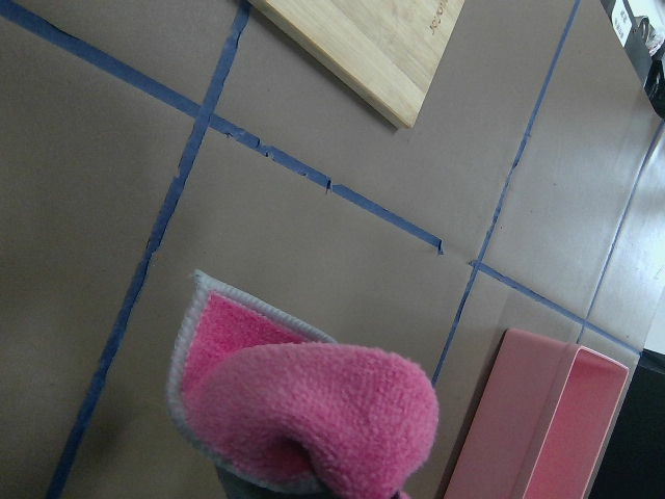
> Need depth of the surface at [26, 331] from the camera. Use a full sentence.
From the lens, the surface at [26, 331] is about 298 mm away.
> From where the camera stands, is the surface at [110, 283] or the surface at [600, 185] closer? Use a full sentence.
Weighing the surface at [110, 283] against the surface at [600, 185] for camera distance, the nearer is the surface at [110, 283].
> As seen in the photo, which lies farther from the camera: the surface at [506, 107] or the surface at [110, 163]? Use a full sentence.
In this photo, of the surface at [506, 107] and the surface at [110, 163], the more distant one is the surface at [506, 107].
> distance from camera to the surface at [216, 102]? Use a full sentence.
From the viewpoint of this photo, the surface at [216, 102] is 343 mm away.
